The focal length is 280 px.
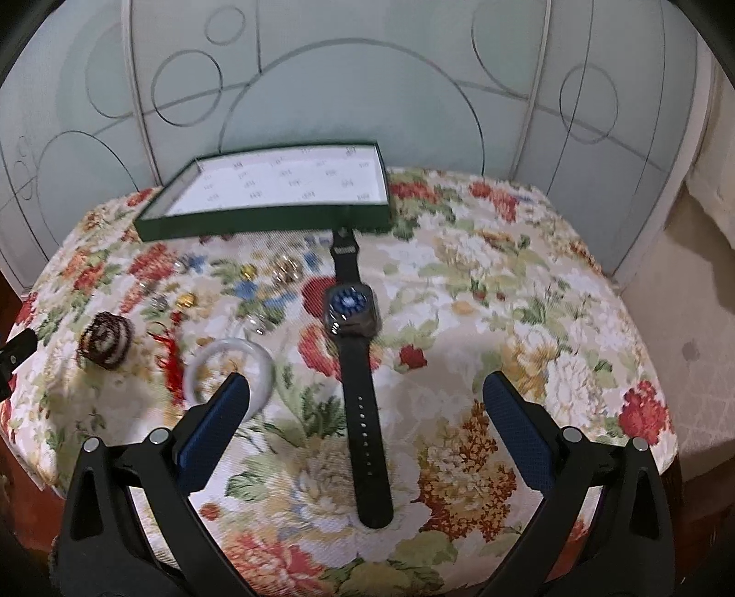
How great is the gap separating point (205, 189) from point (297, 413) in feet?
1.224

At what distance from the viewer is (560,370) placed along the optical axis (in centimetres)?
19.6

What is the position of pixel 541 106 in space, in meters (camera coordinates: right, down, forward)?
(0.332, -0.361, 0.370)

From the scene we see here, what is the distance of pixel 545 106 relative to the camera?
369 millimetres

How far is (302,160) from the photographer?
420 millimetres

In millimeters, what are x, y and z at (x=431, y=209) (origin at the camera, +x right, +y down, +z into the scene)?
(81, -110, 340)

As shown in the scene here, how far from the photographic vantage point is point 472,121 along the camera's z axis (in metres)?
0.393

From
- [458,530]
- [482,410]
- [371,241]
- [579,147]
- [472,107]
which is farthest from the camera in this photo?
[579,147]

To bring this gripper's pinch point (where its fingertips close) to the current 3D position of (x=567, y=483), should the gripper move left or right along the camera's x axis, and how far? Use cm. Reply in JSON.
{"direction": "right", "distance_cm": 4.8}

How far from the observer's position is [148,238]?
0.913ft

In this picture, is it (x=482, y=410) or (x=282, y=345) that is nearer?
(x=482, y=410)

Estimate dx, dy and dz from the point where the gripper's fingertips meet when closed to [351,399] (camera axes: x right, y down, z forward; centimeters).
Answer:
(-1.1, 3.1, 4.8)

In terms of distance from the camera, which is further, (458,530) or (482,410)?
(482,410)

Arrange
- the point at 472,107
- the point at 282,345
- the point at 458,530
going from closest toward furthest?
the point at 458,530, the point at 282,345, the point at 472,107

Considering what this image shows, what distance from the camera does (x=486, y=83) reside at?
0.337 meters

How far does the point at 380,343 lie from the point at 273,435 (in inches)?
4.01

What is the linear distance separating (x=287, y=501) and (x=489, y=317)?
209 mm

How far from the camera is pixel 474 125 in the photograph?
399 mm

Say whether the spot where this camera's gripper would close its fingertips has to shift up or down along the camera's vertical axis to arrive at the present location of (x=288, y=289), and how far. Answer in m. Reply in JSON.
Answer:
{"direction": "up", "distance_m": 0.043}

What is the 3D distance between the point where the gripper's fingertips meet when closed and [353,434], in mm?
60

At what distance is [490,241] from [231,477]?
13.15 inches

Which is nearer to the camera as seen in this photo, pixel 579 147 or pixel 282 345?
pixel 282 345

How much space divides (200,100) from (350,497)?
0.556 m

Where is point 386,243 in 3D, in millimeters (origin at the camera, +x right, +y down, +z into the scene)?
(20, -55, 288)

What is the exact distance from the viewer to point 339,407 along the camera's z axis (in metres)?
0.175

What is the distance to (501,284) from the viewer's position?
25.8 centimetres

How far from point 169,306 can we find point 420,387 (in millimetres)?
233
